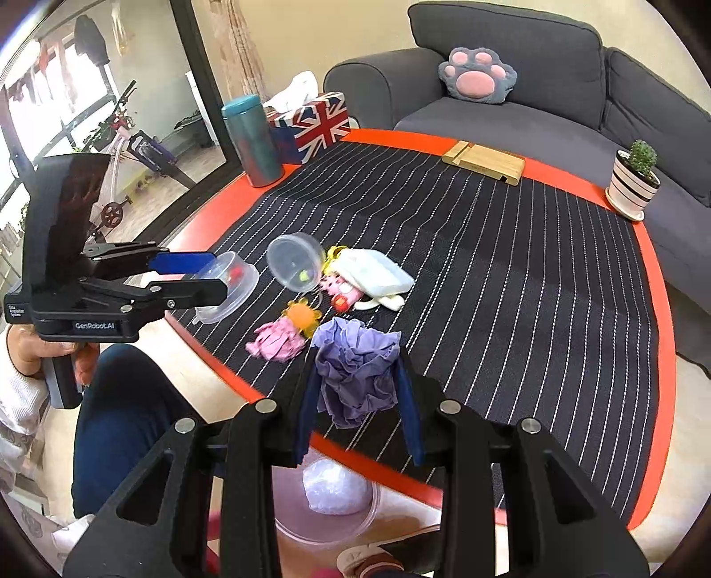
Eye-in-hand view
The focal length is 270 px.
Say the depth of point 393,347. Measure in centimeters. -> The camera is 11.8 cm from point 393,347.
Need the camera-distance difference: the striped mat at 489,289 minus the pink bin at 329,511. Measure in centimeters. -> Depth difference is -21.2 cm.
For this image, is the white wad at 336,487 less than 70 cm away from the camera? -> Yes
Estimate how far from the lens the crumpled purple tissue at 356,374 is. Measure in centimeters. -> Roughly 11.9 cm from the viewpoint.
